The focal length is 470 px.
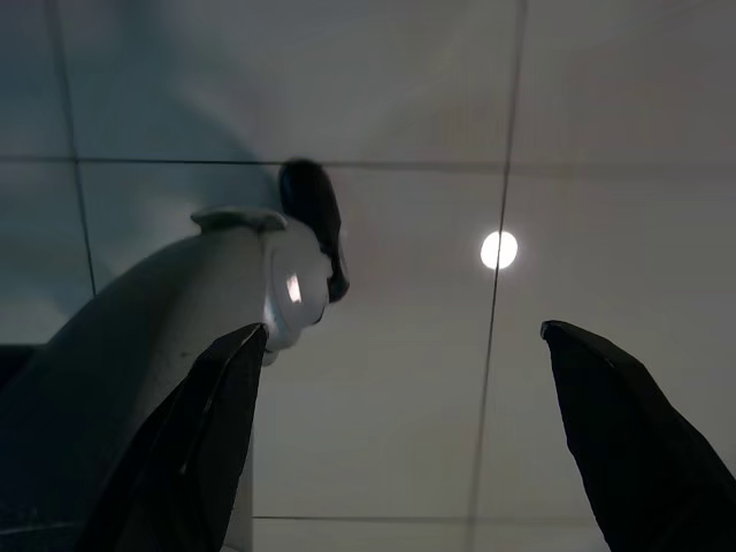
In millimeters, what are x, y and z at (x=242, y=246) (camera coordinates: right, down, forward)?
(-65, -12, 238)

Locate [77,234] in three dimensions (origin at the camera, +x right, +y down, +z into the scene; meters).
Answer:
(-0.378, -0.047, 0.601)

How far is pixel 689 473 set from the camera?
6.7 cm

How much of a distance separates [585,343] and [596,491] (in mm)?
28

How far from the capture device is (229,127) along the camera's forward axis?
0.57 m

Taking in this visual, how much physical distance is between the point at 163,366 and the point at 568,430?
0.353 feet

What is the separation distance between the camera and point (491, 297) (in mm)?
639

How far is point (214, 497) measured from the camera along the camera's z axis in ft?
0.25

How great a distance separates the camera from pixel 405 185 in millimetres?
598

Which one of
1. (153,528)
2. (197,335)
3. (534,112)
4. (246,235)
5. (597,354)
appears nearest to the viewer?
(153,528)

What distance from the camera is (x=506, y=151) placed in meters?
0.59

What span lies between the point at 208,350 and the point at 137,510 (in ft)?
0.12

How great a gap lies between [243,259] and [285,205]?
333 mm

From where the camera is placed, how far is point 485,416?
0.68m

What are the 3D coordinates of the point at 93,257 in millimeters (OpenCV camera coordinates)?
(-361, -18, 607)

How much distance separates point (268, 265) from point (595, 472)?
196 millimetres

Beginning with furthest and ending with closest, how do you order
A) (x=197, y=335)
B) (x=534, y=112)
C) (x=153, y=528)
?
1. (x=534, y=112)
2. (x=197, y=335)
3. (x=153, y=528)

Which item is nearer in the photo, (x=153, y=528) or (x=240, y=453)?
(x=153, y=528)

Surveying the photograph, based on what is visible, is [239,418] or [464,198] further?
[464,198]

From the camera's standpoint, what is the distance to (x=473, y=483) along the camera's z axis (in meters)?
0.72

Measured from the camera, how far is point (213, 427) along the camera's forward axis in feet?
0.26

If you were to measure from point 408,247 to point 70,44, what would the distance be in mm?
476

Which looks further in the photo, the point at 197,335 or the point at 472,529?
the point at 472,529
